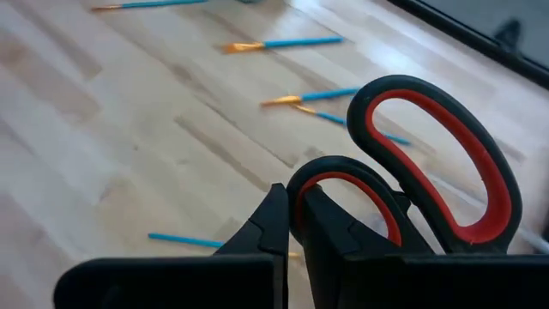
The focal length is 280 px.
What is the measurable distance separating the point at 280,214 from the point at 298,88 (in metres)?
0.331

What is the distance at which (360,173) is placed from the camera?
0.345 ft

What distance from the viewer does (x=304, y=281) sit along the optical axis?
29.0 cm

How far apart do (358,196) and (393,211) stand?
238mm

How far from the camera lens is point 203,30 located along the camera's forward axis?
0.421 m

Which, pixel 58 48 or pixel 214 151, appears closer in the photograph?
pixel 214 151

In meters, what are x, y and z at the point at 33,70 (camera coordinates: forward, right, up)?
(0.369, -0.320, 0.111)

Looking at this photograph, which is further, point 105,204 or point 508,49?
point 508,49

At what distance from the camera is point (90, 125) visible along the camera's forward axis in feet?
1.125

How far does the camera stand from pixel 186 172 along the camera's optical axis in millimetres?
328

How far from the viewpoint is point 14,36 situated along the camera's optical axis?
1.276ft

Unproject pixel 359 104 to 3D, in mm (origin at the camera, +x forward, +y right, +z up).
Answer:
(103, 32, 18)

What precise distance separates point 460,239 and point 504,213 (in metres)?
0.018

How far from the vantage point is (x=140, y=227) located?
11.76 inches

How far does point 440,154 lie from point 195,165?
0.315 metres

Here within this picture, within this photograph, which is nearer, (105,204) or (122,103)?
(105,204)

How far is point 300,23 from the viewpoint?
0.443 metres
